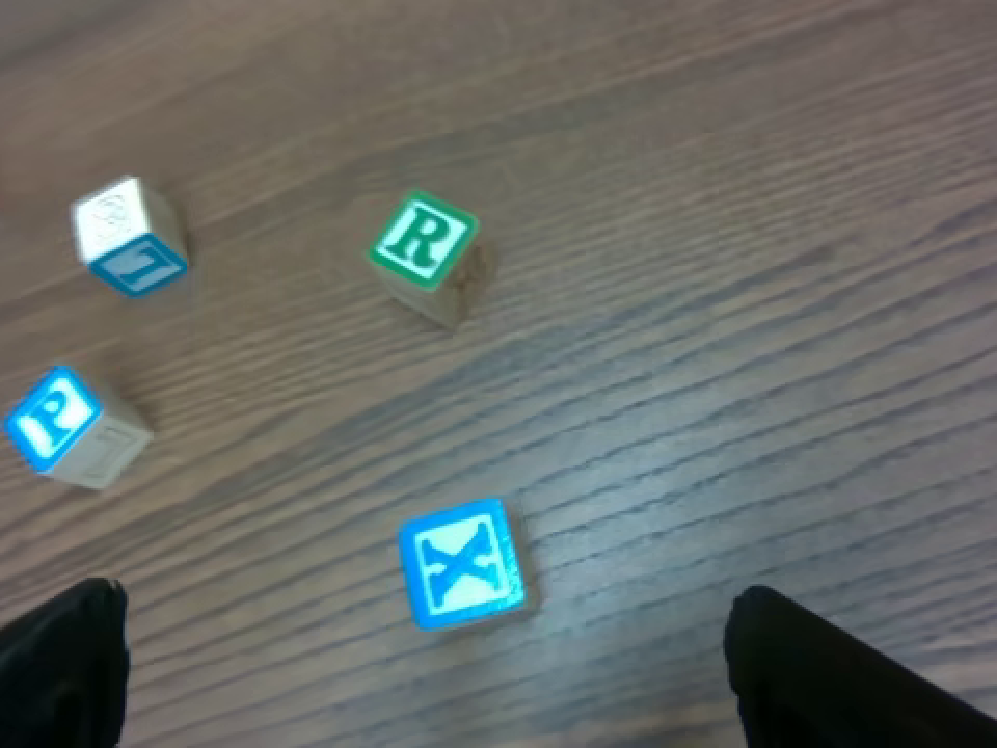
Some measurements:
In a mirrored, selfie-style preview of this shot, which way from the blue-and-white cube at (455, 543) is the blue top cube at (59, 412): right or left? right
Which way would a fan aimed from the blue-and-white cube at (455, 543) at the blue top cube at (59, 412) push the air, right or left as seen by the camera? left
